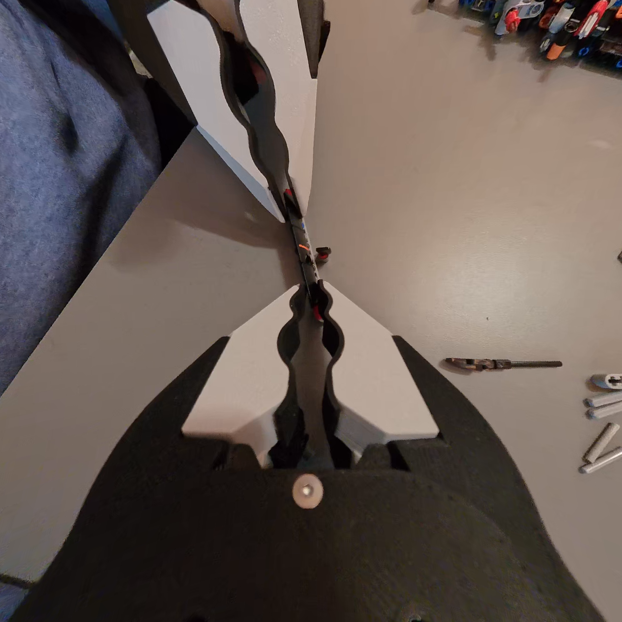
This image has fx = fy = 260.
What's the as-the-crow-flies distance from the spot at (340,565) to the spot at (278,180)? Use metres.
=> 0.207m
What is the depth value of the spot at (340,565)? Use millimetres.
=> 41mm
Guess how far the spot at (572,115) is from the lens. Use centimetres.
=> 17.5cm
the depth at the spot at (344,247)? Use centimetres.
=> 17.7cm
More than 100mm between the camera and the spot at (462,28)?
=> yes
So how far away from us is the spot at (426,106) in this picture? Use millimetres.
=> 192mm
